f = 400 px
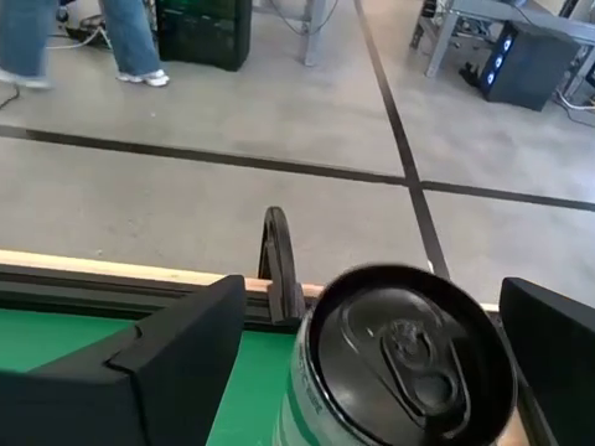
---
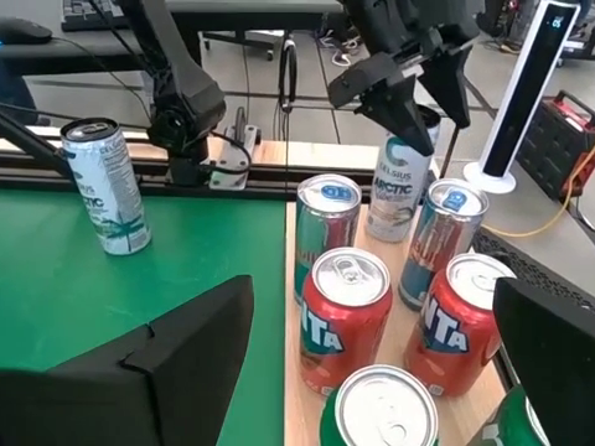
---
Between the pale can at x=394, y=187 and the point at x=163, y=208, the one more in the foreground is the pale can at x=394, y=187.
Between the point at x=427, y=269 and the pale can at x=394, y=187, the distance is 10cm.
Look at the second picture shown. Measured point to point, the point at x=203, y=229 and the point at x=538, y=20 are 185cm apart.
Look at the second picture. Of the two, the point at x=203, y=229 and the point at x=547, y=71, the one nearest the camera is the point at x=203, y=229.
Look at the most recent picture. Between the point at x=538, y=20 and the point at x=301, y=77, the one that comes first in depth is the point at x=538, y=20.
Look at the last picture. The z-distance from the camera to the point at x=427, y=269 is 36cm.
